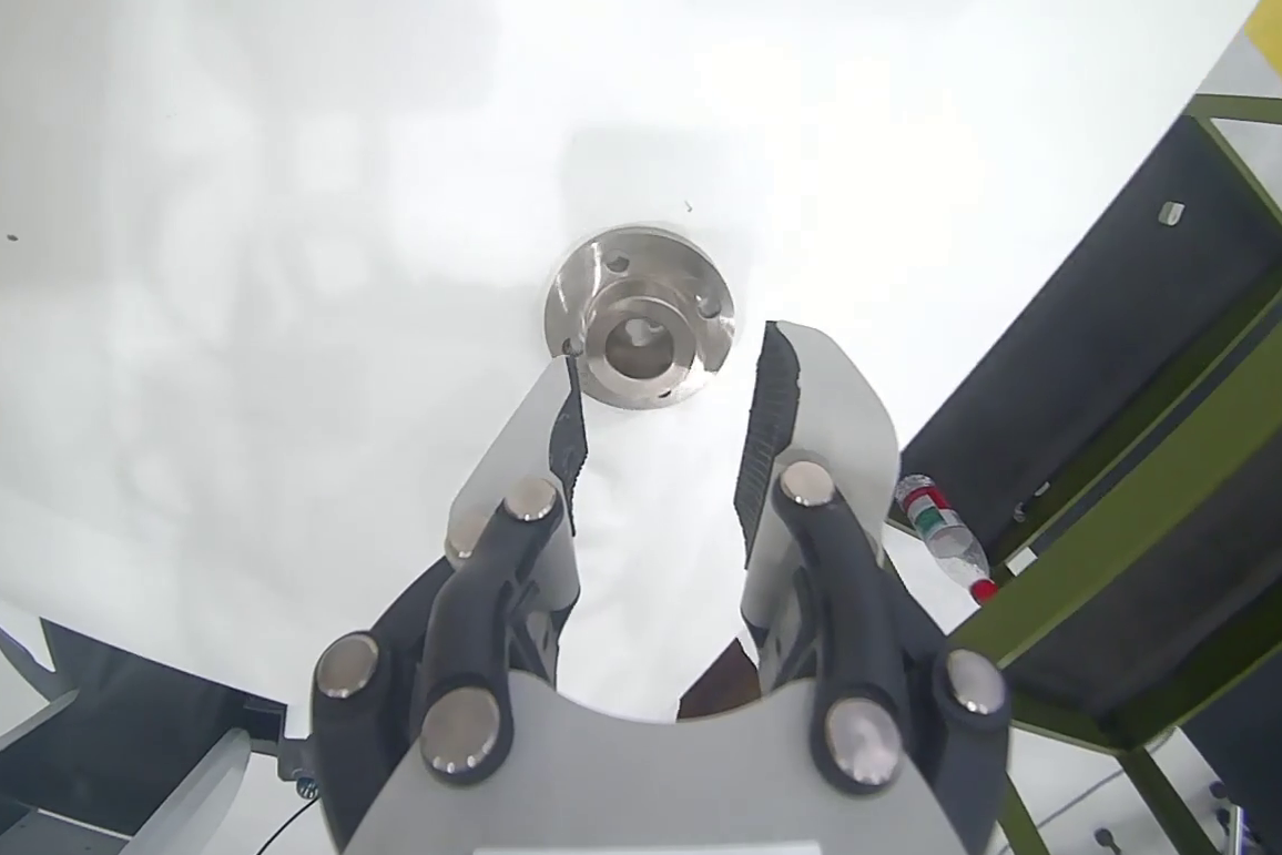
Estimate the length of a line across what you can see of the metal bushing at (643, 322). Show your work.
Physical size ≈ 5.3 cm
Endpoints: (573, 252), (704, 383)
Apparent size = sqrt((704 - 573)^2 + (383 - 252)^2) = 185 px
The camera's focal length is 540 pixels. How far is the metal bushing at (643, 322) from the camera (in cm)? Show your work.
Depth = focal length * physical size / apparent size = 540 * 5.3 / 185 = 15.5 cm
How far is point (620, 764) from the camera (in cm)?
5.6
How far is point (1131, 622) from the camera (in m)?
0.544
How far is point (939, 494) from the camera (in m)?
0.791
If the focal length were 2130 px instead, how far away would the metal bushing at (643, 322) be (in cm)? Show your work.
Depth = focal length * physical size / apparent size = 2130 * 5.3 / 185 = 61.0 cm
